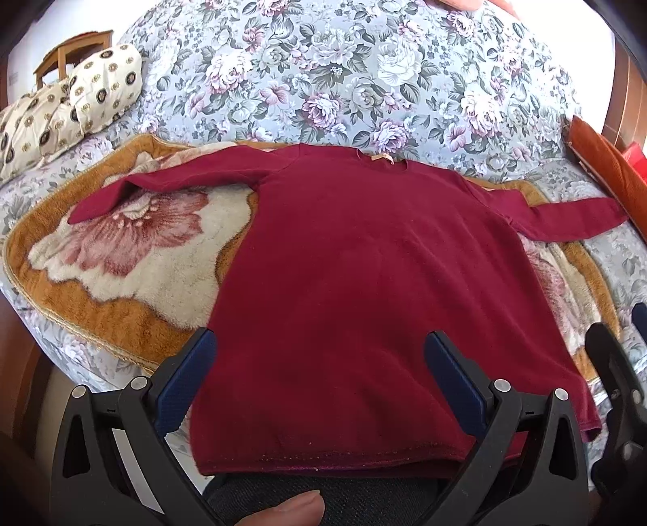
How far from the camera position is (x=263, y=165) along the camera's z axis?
34.6 cm

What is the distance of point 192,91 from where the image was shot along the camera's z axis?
17.01 inches

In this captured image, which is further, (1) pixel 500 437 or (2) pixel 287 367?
(2) pixel 287 367

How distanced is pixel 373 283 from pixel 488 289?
0.131 metres

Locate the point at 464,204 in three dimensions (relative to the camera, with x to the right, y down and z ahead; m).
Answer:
(0.223, -0.094, 0.333)

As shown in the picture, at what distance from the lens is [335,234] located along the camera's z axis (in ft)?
0.821

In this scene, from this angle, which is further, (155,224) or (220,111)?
(220,111)

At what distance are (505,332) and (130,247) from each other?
41.1 cm

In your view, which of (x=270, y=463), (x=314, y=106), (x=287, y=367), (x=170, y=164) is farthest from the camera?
(x=314, y=106)

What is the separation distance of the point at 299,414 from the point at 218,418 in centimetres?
5.4

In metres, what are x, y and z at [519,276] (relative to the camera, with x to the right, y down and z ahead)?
(0.236, 0.014, 0.226)

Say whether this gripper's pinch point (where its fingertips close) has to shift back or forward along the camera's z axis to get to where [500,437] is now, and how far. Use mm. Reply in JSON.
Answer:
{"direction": "back", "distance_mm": 87}

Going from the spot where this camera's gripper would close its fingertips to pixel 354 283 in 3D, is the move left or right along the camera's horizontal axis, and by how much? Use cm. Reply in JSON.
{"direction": "right", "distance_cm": 2.9}

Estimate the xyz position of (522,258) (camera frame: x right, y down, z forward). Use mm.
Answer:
(252, -8, 236)

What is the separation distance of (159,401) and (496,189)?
0.536 metres

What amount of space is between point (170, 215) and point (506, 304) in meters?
0.405

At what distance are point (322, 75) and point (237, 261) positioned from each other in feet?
1.482

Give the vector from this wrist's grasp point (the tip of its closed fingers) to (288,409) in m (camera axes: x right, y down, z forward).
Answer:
(-0.020, 0.057, 0.008)

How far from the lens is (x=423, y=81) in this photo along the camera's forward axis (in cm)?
40.7

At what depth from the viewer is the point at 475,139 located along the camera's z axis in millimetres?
433

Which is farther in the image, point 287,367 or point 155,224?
point 155,224

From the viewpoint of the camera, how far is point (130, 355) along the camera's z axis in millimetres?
164

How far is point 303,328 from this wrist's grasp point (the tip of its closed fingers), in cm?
5.3

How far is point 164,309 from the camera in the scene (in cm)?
19.1

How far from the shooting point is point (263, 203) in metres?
0.289

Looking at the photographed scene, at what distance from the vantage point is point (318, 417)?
13.5cm

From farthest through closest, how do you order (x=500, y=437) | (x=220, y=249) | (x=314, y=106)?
(x=314, y=106)
(x=220, y=249)
(x=500, y=437)
